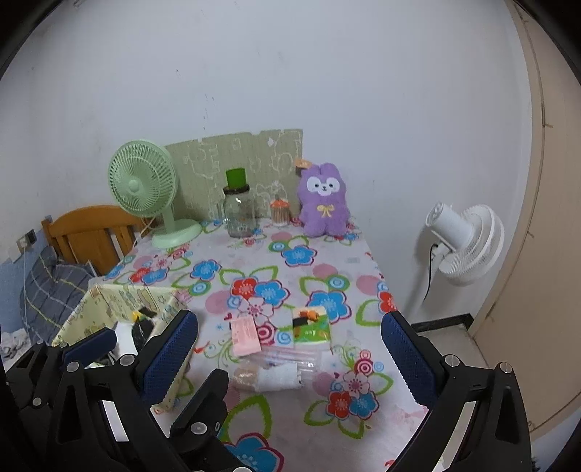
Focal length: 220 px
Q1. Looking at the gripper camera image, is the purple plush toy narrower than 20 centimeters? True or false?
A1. true

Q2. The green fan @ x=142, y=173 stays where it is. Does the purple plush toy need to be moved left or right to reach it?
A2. left

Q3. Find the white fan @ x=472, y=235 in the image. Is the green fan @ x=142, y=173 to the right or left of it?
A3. left

